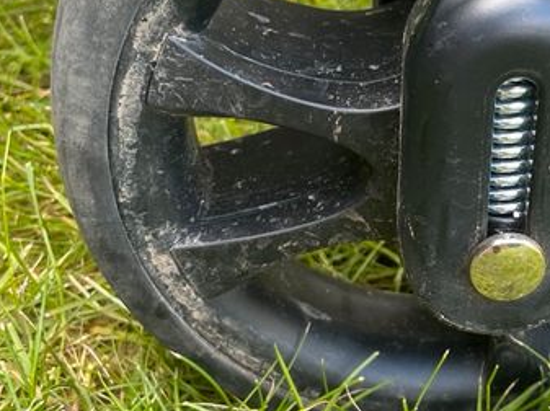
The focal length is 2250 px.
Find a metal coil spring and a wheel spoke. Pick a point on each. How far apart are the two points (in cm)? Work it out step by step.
Metal coil spring: at (511, 155), depth ≈ 49.0 cm
Wheel spoke: at (288, 72), depth ≈ 49.6 cm
Gap across the image ≈ 5.3 cm
Depth gap = 49.6 − 49.0 = 0.6 cm
Total distance = √(gap across the image² + depth gap²) = √(5.3² + 0.6²) = 5.3 cm
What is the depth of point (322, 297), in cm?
55.6
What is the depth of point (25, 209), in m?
0.602
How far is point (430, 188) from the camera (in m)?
0.489
